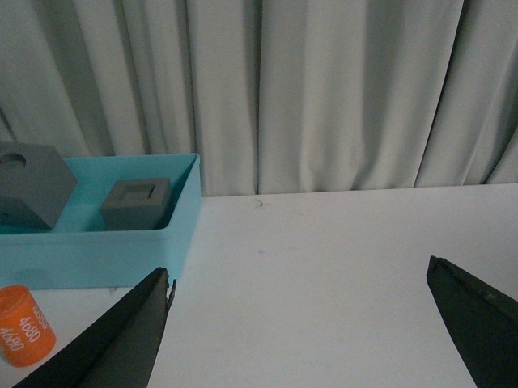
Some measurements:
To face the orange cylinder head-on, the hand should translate 255 millimeters to the left and 229 millimeters down.
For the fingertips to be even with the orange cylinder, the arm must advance 143 millimeters.
